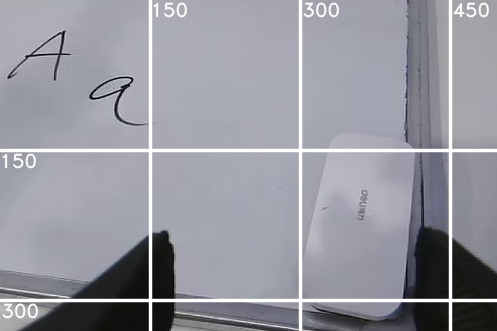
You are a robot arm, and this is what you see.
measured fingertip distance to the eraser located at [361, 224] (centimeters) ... 18.9
